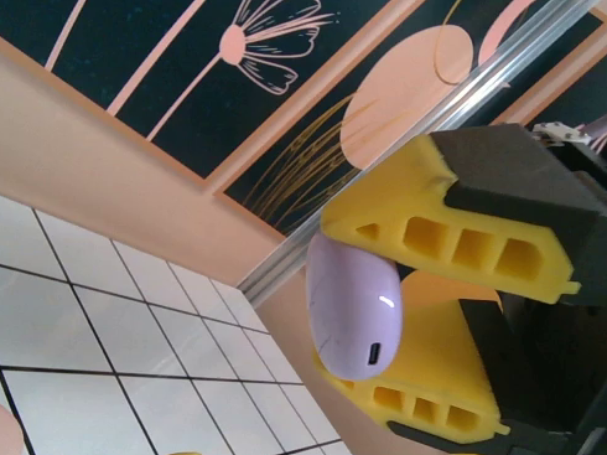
Measure the lilac charging case for me, longest side.
[A] 1 cm [B] 2 cm [C] 8 cm [D] 4 cm
[D]

will need to grip the lilac charging case, how wide is it
Roughly is fine.
3 cm.

